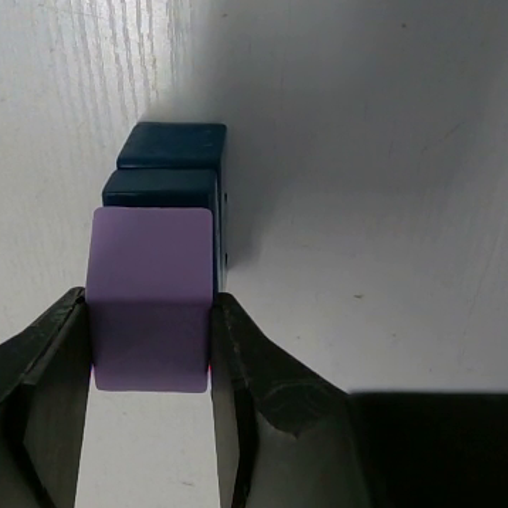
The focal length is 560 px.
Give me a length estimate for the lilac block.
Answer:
close to 4.8 centimetres
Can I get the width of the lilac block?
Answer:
Looks like 3.0 centimetres.
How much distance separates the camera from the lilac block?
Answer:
Maybe 13.4 centimetres.
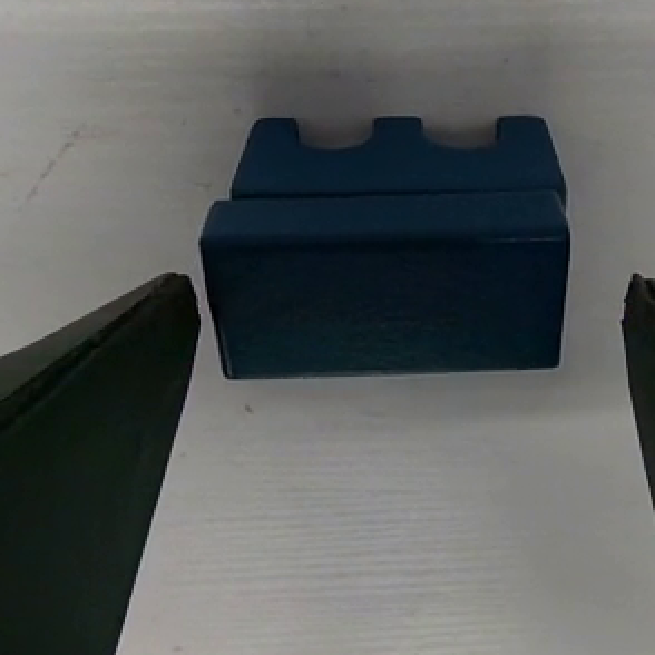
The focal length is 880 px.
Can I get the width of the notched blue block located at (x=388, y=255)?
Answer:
Looks like 5.9 centimetres.
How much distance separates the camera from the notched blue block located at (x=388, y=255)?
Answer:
Maybe 14.3 centimetres.
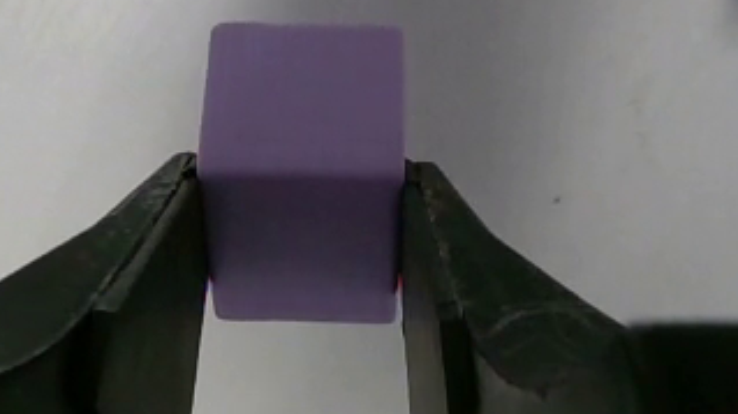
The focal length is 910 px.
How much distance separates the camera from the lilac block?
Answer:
Maybe 13.5 centimetres.
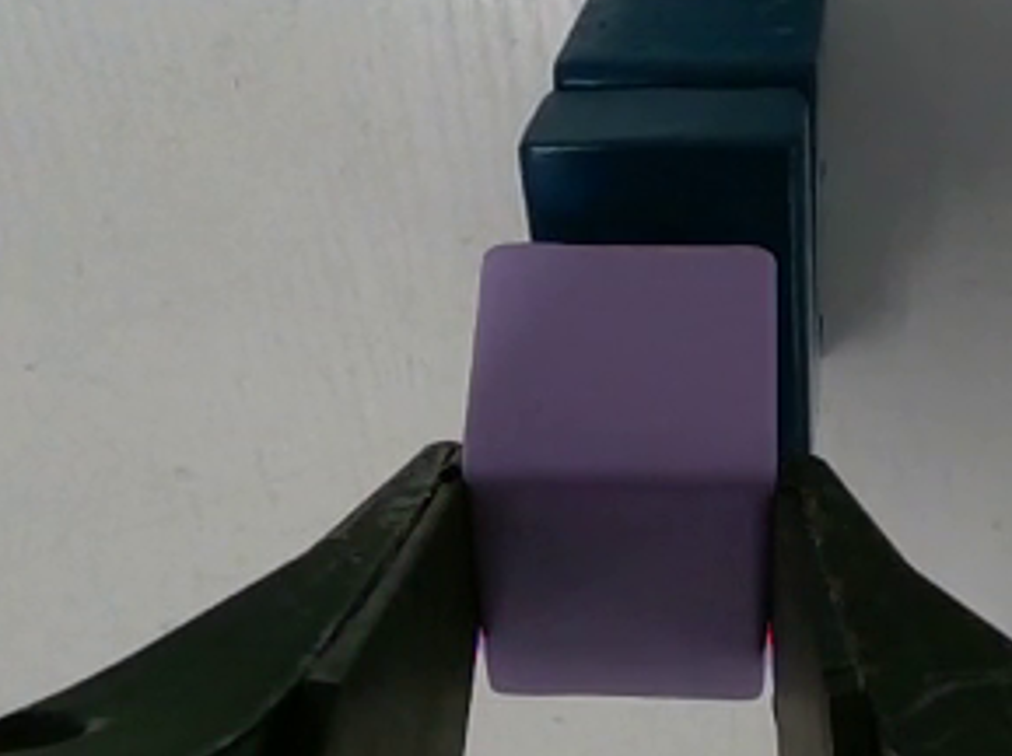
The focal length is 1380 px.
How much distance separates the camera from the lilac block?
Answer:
Maybe 13.4 centimetres.
